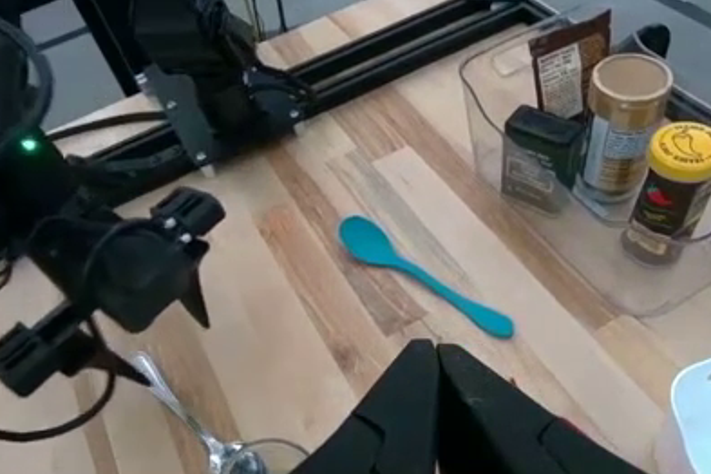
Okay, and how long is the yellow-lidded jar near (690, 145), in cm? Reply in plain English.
The actual length of the yellow-lidded jar near (690, 145) is close to 11.5 cm.

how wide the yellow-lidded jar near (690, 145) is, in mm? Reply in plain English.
The real width of the yellow-lidded jar near (690, 145) is roughly 46 mm.

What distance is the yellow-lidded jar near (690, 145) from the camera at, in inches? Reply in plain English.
The yellow-lidded jar near (690, 145) lies at roughly 15.8 in from the camera.

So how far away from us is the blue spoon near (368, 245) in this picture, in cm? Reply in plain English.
In this image, the depth of the blue spoon near (368, 245) is roughly 51.8 cm.

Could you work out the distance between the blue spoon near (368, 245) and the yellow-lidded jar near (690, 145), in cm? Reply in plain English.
Going straight from the blue spoon near (368, 245) to the yellow-lidded jar near (690, 145) covers 26.0 cm.

